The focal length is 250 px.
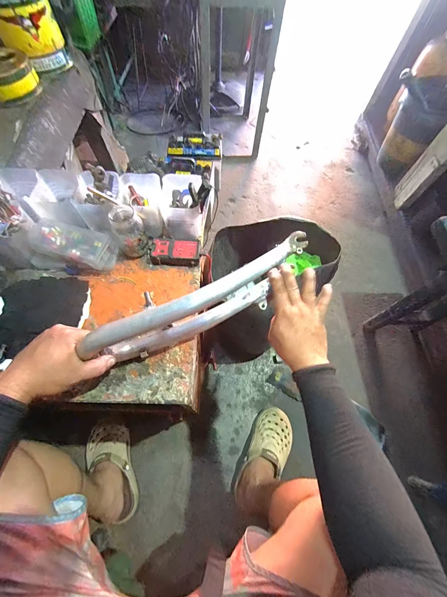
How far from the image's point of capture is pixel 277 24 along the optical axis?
102.5 cm

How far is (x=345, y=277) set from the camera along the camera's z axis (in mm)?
1149

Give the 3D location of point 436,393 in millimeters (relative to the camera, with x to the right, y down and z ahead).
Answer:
(792, 354, 936)

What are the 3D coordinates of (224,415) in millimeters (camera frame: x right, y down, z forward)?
(2, 401, 865)

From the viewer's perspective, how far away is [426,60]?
1181 mm

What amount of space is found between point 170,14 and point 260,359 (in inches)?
70.87

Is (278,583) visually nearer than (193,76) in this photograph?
Yes

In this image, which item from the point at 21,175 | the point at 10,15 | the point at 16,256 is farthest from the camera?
the point at 10,15

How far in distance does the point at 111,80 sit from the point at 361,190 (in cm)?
155.5

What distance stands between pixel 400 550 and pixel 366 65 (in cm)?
221.6

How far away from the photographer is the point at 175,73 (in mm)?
1301

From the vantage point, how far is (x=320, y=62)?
156.1cm

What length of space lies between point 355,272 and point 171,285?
0.960 meters

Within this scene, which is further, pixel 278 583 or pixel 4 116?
pixel 4 116

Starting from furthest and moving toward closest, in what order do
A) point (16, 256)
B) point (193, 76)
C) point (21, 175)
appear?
1. point (193, 76)
2. point (21, 175)
3. point (16, 256)

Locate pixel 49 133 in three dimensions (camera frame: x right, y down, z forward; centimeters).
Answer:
(-48.3, -45.8, 69.9)

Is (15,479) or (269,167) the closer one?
(15,479)

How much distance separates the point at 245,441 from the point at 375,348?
1.991ft

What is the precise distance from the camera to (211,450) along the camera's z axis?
820mm

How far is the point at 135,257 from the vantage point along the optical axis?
1.839ft

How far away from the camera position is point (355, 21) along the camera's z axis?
1.437 m

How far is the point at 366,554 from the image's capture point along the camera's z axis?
0.878 ft

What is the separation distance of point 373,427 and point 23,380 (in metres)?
0.973
